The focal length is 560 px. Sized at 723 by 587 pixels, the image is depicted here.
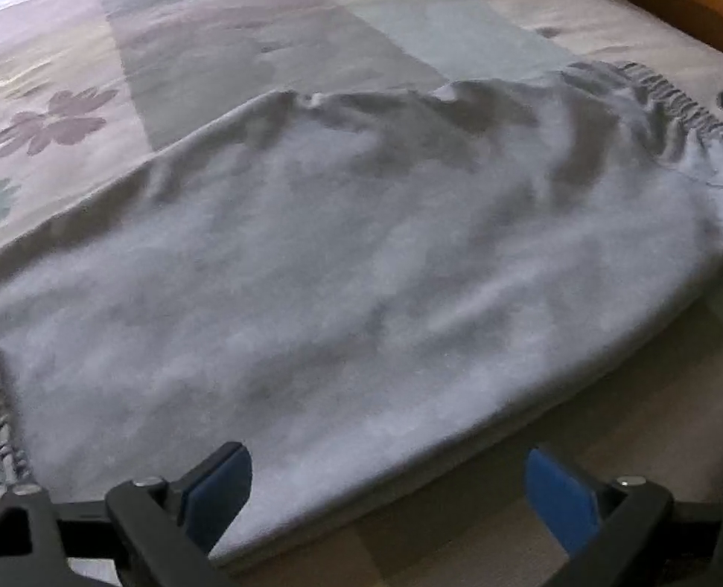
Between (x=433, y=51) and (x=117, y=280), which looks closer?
(x=117, y=280)

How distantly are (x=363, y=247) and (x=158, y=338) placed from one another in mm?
111

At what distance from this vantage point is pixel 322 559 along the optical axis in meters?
0.184

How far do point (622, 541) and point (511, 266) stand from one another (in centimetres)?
21.9

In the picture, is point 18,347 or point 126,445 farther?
point 18,347

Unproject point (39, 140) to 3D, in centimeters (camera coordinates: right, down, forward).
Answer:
(-24.4, -11.7, 35.8)

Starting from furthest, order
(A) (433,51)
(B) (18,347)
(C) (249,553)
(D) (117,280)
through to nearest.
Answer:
1. (A) (433,51)
2. (D) (117,280)
3. (B) (18,347)
4. (C) (249,553)

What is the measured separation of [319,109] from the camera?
35.3cm

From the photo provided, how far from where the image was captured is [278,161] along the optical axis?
32.4 cm

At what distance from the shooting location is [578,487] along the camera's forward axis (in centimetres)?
10.3

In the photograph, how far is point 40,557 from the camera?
0.067 m

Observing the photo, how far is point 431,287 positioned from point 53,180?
258 mm

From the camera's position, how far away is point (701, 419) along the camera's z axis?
23.0cm

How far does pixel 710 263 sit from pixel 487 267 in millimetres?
138

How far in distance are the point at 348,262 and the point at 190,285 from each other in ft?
0.256

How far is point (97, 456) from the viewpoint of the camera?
19.7 centimetres

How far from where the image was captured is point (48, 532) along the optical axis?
2.92 inches

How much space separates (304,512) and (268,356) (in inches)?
2.87

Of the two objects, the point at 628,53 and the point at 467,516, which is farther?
the point at 628,53

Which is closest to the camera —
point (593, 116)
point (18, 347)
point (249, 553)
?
point (249, 553)

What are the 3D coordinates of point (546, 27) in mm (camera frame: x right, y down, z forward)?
(202, -300, 544)

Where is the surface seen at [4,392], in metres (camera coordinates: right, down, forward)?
(-0.161, 0.042, 0.209)

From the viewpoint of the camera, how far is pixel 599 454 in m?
0.217
